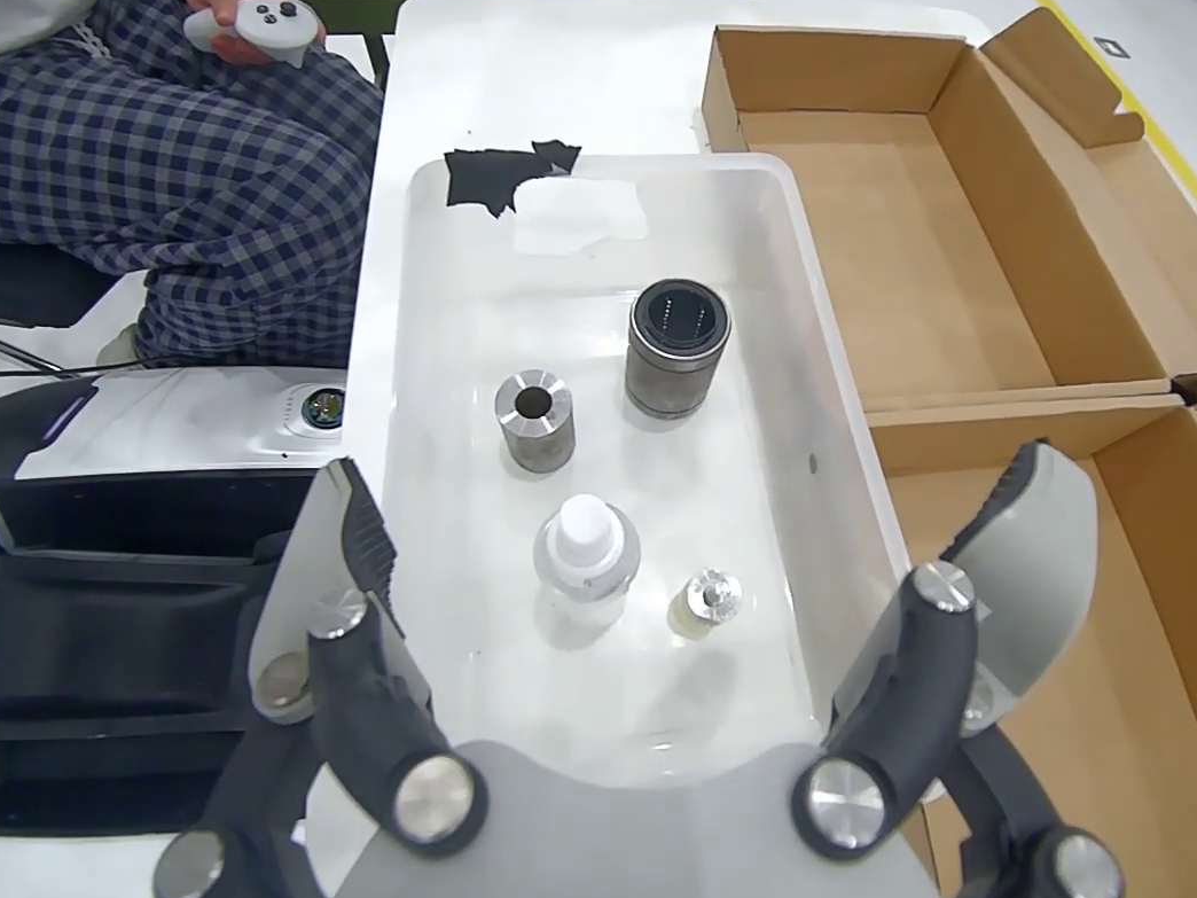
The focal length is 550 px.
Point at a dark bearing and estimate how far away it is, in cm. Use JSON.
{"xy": [678, 350], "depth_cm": 27.1}
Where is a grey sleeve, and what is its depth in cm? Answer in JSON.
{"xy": [537, 421], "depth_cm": 27.0}
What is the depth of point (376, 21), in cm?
74.1
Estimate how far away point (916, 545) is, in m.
0.305
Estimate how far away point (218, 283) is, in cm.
47.4
